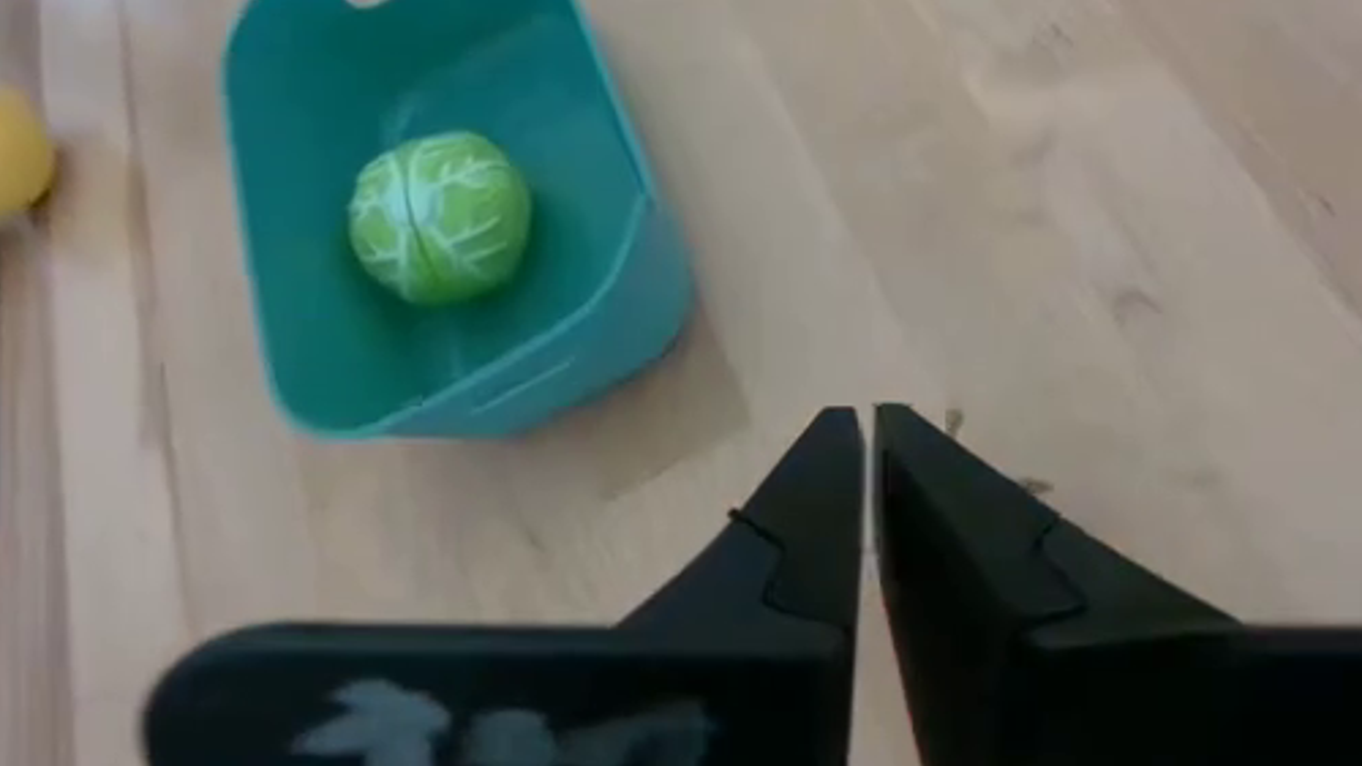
Input: After turning this image 90 degrees to the right, is the green fruit at pixel (439,192) in the bottom or top half?
Output: Top
Input: If the green fruit at pixel (439,192) were knocked straight sideways toward the farther of the photo's left and right edges, which edge would it head for, left or right?
Output: Right
